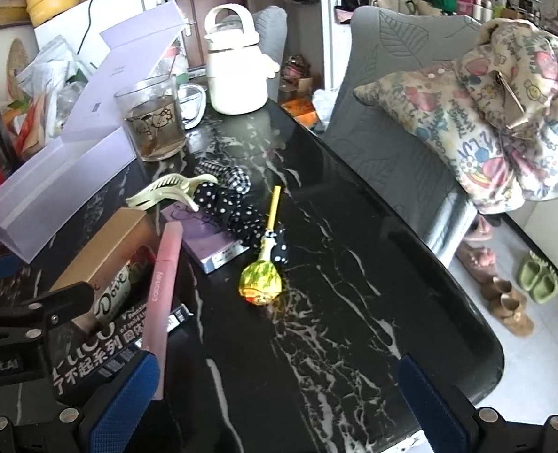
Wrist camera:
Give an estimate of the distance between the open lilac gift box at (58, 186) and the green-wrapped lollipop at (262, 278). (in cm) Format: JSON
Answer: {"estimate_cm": 29.1}
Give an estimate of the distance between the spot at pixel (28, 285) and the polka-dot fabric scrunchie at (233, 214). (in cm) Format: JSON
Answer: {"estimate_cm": 24.9}
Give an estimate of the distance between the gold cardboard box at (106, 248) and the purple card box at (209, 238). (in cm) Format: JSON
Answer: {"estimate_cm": 8.0}
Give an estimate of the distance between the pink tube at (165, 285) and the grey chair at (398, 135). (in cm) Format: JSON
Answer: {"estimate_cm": 41.8}
